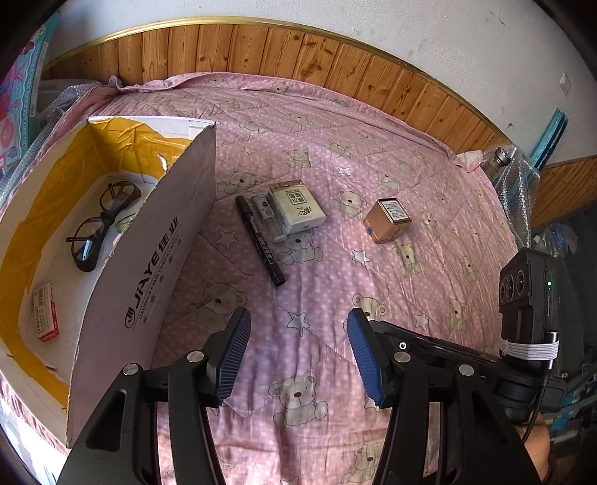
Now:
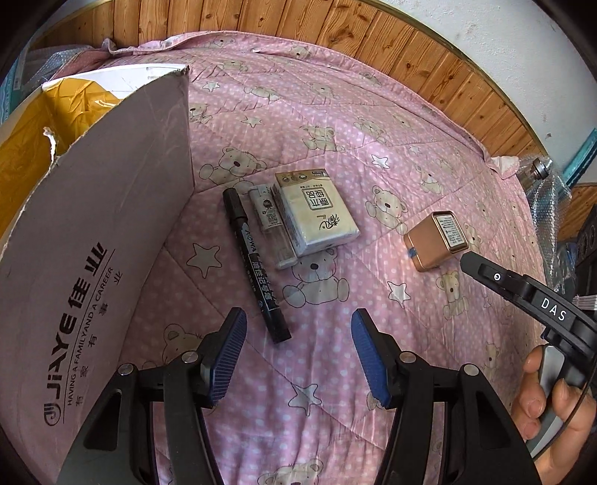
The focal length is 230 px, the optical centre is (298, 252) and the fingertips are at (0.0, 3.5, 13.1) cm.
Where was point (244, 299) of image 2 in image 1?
[255, 260]
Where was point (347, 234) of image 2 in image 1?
[317, 218]
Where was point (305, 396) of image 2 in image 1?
[298, 321]
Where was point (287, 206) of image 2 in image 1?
[277, 204]
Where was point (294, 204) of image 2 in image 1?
[282, 202]
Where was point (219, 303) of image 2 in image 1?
[238, 263]
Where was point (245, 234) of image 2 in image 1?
[253, 222]
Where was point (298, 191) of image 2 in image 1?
[283, 194]
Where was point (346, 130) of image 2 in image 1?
[317, 150]
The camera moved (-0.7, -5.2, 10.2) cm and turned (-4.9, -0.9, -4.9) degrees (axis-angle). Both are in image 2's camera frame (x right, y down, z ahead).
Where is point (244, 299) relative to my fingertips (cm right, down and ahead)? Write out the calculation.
Same point in image 1: (255, 260)
Lens distortion: small
Corrected for the turn = (255, 260) rotated by (4.9, 0.9, 4.9) degrees = (259, 237)
Parallax in y = 237 - 299 = -62 px
Pixels from centre = 237 - 252 = -15 px
Depth = (focal length * move down - pixels from centre * move ahead) / parallax = (230 * (-5.2) - (-15) * 10.2) / (-62) = (-1196 - (-153)) / (-62) = -1043 / (-62) = 16.8 cm
Right of the camera = (x - centre x) * depth / focal length = (244 - 298) * 16.8 / 230 = -3.9 cm
Down from the camera = (y - centre y) * depth / focal length = (299 - 252) * 16.8 / 230 = 3.4 cm
Offset = (right, down, depth) - fingertips = (-3.9, 3.4, 16.8) - (0.0, 3.5, 13.1) = (-3.9, -0.1, 3.7) cm
Would the fingertips close on that exact spot? no
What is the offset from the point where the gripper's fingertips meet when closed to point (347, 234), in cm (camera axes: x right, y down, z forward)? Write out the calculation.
Same point in image 1: (317, 218)
Lens distortion: small
Corrected for the turn = (317, 218) rotated by (4.9, 0.9, 4.9) degrees = (325, 199)
Parallax in y = 199 - 234 = -35 px
Pixels from centre = 199 - 252 = -53 px
Depth = (focal length * move down - pixels from centre * move ahead) / parallax = (230 * (-5.2) - (-53) * 10.2) / (-35) = (-1196 - (-540.6)) / (-35) = -655.4 / (-35) = 18.7 cm
Right of the camera = (x - centre x) * depth / focal length = (347 - 298) * 18.7 / 230 = 4.0 cm
Down from the camera = (y - centre y) * depth / focal length = (234 - 252) * 18.7 / 230 = -1.5 cm
Offset = (right, down, depth) - fingertips = (4.0, -1.5, 18.7) - (0.0, 3.5, 13.1) = (4.0, -5.0, 5.6) cm
Would the fingertips close on that exact spot? no
